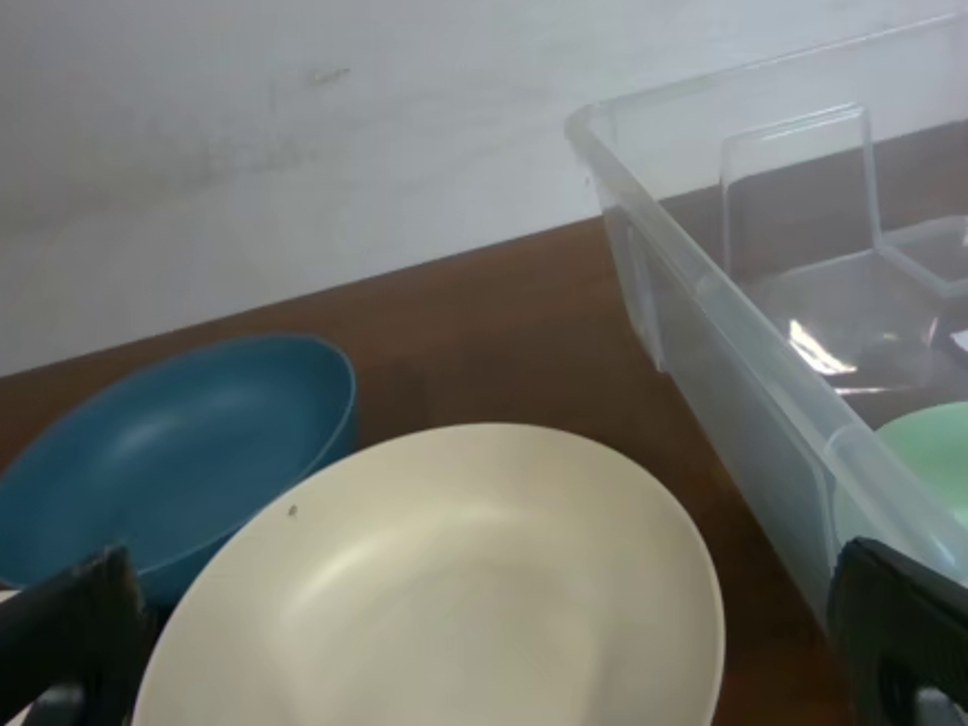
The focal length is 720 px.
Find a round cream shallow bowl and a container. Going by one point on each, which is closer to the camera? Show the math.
Round cream shallow bowl: pixel (471, 582), depth ~ 31.2 cm
Container: pixel (884, 192), depth ~ 46.1 cm
Depths: 31.2 < 46.1
Closer to the camera: round cream shallow bowl
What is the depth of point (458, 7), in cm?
53.2
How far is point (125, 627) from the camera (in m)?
0.091
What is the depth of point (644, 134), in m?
0.420
